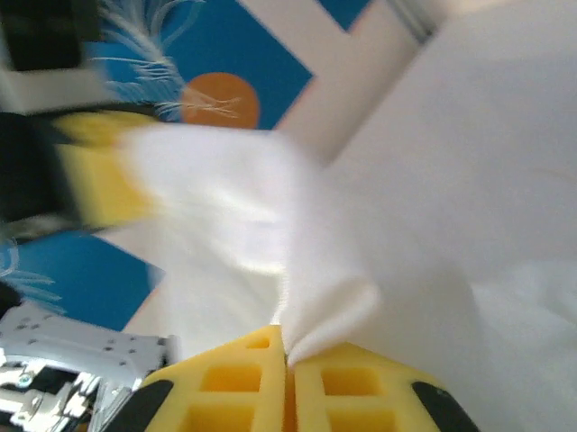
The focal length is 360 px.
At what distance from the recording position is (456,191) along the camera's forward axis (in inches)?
17.49

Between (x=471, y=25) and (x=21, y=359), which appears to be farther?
(x=471, y=25)

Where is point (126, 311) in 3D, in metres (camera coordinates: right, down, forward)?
(-0.354, 0.212, 0.779)

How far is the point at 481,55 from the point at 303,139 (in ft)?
1.179

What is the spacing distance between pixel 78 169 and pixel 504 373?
0.339 meters

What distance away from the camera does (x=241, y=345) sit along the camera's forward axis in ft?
0.258

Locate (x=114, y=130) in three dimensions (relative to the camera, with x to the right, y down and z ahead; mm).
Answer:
(-78, -39, 159)

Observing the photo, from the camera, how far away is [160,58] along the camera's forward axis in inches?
25.38

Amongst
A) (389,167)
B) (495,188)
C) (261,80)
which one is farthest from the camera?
(261,80)

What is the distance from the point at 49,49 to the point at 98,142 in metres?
0.065

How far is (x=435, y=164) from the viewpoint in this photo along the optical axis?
1.649 feet

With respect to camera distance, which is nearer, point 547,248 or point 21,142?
point 21,142

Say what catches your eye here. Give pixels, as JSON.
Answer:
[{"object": "t-shirt", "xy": [315, 271]}]

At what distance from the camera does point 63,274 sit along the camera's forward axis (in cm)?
71.9

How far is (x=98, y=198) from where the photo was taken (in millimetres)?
143

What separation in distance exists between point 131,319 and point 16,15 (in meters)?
0.743

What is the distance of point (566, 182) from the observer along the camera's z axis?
0.344m

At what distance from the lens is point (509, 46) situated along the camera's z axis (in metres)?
0.521
